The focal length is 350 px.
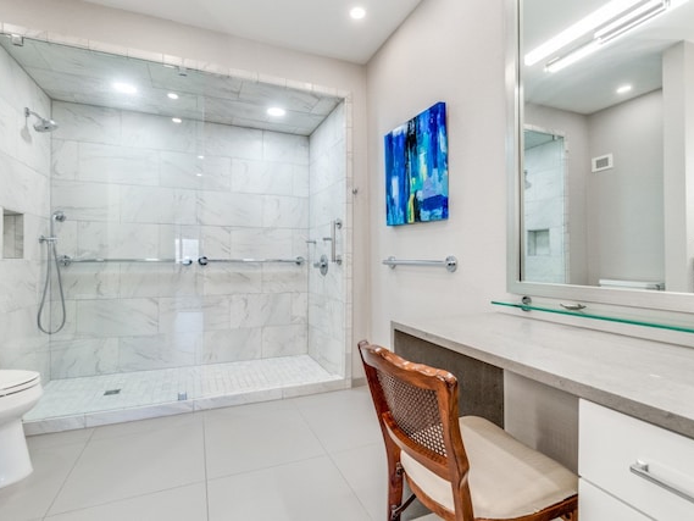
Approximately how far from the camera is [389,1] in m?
2.20

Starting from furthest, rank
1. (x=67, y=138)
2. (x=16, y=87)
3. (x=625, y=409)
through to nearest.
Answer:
(x=67, y=138) > (x=16, y=87) > (x=625, y=409)

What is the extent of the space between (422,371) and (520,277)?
955 mm

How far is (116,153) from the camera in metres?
2.84

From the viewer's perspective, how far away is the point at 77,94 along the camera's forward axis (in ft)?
8.53

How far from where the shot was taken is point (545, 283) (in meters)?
1.40

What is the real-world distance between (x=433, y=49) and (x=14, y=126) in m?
2.74

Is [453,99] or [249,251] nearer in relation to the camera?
[453,99]

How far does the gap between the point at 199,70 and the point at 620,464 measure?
294 cm

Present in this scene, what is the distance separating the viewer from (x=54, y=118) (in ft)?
8.55

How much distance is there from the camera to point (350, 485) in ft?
5.23

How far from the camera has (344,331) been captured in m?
2.85

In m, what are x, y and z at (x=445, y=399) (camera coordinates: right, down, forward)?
(0.20, 0.29, 0.72)

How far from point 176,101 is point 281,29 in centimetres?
104

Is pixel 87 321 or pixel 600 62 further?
pixel 87 321

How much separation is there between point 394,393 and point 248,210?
2.96 meters

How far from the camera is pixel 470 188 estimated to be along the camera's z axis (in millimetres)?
1789

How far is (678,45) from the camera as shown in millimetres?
1014

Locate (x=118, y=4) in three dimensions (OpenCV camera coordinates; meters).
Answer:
(-1.46, -1.64, 2.19)

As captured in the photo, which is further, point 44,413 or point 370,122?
point 370,122

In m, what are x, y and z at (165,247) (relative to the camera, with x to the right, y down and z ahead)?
(-1.59, -0.12, 3.01)

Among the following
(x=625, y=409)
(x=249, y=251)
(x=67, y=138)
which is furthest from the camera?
(x=249, y=251)

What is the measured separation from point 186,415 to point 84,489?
0.77 m
